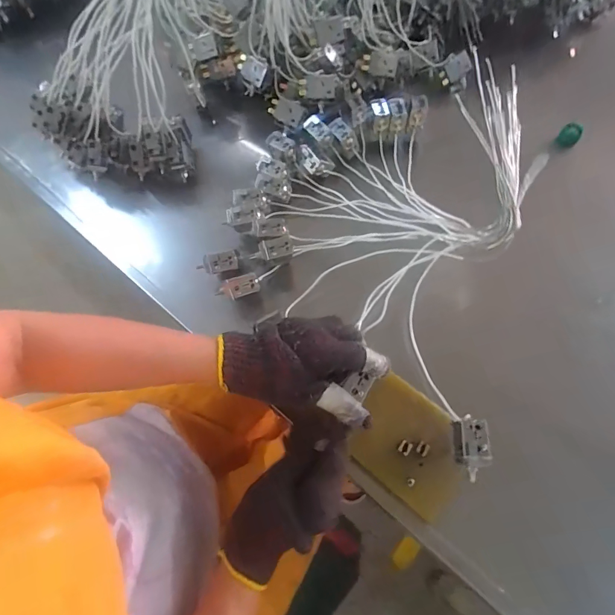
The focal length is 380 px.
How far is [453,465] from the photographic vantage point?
374 millimetres

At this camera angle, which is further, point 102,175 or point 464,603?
point 464,603

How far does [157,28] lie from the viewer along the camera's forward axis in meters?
0.641

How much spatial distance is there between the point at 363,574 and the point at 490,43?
4.501 feet

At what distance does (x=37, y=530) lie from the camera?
0.738 ft

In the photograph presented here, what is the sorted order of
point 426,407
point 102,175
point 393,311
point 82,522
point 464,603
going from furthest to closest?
point 464,603 > point 102,175 > point 393,311 > point 426,407 > point 82,522

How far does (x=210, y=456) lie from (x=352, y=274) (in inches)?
11.94

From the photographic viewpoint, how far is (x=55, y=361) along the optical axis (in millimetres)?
312

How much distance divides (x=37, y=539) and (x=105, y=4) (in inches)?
23.62

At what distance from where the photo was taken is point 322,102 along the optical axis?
1.966 feet

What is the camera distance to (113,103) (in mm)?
584

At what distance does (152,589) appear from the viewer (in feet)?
1.007

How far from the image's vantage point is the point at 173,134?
1.780 ft

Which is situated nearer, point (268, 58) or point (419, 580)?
point (268, 58)

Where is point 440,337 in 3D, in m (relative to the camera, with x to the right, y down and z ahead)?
(0.190, 0.043, 0.550)

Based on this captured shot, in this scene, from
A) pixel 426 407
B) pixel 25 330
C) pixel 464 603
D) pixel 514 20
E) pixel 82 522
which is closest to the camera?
pixel 82 522

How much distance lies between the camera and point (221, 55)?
63.6 centimetres

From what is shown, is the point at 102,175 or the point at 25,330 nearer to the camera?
the point at 25,330

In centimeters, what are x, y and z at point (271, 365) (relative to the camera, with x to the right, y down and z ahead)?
(-3.1, 5.0, 33.7)

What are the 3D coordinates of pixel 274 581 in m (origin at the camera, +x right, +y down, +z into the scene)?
(-0.037, 0.308, 0.433)

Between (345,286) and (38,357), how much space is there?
13.62 inches

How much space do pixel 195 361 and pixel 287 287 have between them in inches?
7.95

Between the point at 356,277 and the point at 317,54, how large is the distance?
0.356 metres
